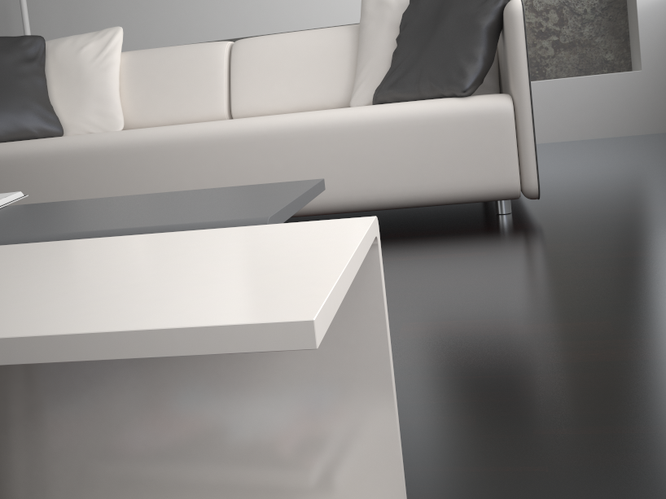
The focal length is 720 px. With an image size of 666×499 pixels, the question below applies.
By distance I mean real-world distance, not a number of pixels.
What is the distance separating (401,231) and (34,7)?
388cm

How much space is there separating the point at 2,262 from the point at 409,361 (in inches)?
27.2

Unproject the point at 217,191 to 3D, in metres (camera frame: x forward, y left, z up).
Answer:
(0.96, 0.15, 0.08)

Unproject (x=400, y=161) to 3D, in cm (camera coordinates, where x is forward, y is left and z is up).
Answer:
(217, -21, 27)

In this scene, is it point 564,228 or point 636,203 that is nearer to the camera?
point 564,228

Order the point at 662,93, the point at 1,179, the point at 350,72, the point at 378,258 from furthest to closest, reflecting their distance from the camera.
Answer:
1. the point at 662,93
2. the point at 350,72
3. the point at 1,179
4. the point at 378,258

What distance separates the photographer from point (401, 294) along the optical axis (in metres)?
1.53

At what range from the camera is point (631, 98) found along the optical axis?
13.7 feet

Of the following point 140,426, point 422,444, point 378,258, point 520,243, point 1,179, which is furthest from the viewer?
point 1,179

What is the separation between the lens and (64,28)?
15.9 ft

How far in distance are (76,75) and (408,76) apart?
1.36 metres

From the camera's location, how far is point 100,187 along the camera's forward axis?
2.35m

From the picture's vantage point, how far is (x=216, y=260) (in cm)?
53

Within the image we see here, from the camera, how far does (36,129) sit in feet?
8.79

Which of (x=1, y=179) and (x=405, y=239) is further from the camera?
(x=1, y=179)

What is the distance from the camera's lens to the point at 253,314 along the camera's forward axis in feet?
1.28

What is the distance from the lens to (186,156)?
7.47 ft

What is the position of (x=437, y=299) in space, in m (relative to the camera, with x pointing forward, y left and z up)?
(1.46, -0.21, -0.10)

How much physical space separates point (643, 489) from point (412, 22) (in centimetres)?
200

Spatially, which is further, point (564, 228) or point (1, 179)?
point (1, 179)

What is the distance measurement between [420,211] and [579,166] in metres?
1.07

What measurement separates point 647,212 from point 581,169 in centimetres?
105

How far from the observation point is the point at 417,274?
166cm
